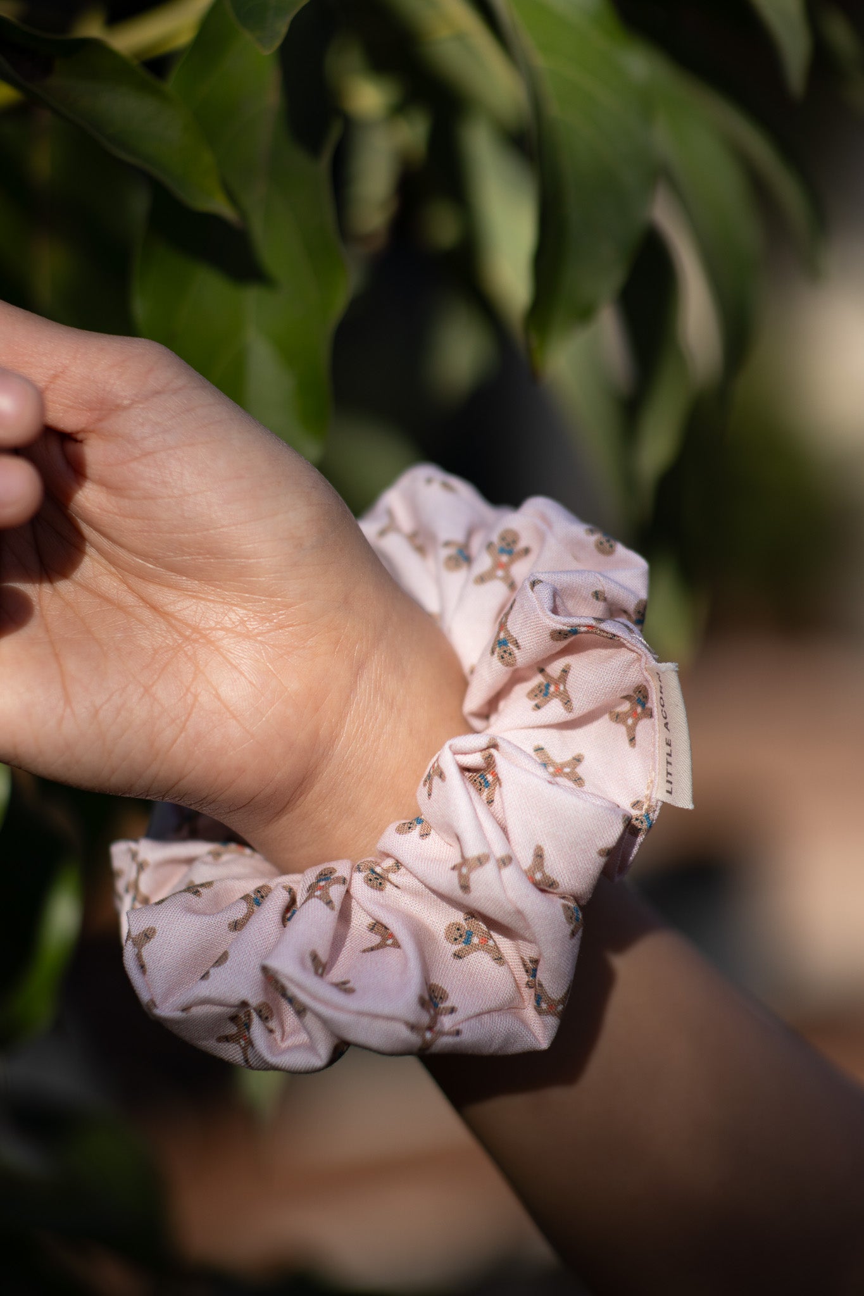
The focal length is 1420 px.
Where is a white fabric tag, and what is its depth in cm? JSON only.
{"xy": [671, 739], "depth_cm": 24.7}
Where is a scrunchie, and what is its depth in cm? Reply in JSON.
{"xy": [470, 828], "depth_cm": 24.3}
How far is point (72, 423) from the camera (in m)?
0.230
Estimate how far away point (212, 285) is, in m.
0.271
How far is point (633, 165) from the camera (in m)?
0.284
